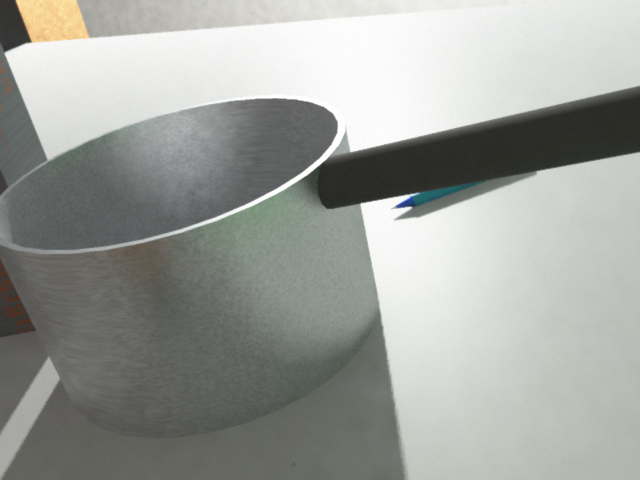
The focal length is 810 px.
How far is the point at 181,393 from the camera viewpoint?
33.7 cm

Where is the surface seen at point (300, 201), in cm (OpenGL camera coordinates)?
(-0.8, 1.6, -32.6)

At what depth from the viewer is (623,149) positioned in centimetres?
26.9

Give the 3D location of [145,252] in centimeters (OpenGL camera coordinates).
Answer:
(-6.6, -0.5, -30.4)

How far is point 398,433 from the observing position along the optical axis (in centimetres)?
32.0

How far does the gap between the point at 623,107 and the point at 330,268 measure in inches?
5.44

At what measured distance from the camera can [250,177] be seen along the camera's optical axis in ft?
1.528

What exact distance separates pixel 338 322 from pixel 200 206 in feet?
0.499

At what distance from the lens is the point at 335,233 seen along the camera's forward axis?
0.348 m

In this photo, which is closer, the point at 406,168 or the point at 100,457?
the point at 406,168

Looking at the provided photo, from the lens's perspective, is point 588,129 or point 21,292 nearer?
point 588,129

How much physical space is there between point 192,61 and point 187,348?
72.0cm

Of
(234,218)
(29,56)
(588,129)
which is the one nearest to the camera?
(588,129)

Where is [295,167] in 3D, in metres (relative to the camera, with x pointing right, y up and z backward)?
(-0.014, 0.040, -0.447)

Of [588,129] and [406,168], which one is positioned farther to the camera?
[406,168]

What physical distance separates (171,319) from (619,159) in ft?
1.007

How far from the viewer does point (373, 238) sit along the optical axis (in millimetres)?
472

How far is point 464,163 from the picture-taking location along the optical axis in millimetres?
296

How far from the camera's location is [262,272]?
323 millimetres

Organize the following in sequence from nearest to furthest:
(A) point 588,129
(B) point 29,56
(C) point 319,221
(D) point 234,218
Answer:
(A) point 588,129
(D) point 234,218
(C) point 319,221
(B) point 29,56

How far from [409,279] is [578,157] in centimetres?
15.8

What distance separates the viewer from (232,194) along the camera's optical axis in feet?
1.552

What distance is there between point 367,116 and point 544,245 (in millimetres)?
275
